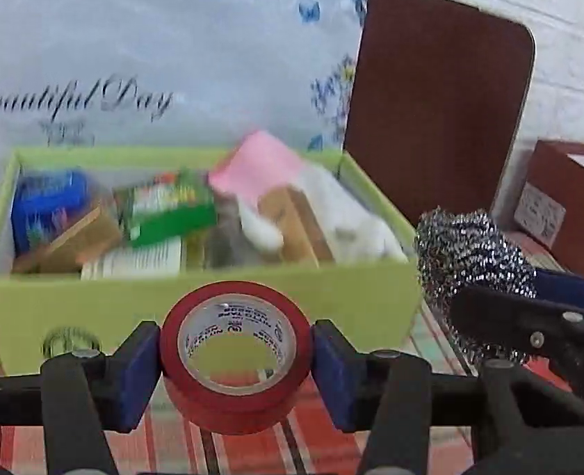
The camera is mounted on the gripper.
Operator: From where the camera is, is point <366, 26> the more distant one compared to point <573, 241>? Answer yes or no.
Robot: no
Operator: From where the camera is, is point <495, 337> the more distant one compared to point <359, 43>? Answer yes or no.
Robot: no
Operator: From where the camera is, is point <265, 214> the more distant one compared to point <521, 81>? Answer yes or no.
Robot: no
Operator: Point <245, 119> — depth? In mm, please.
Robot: 415 mm
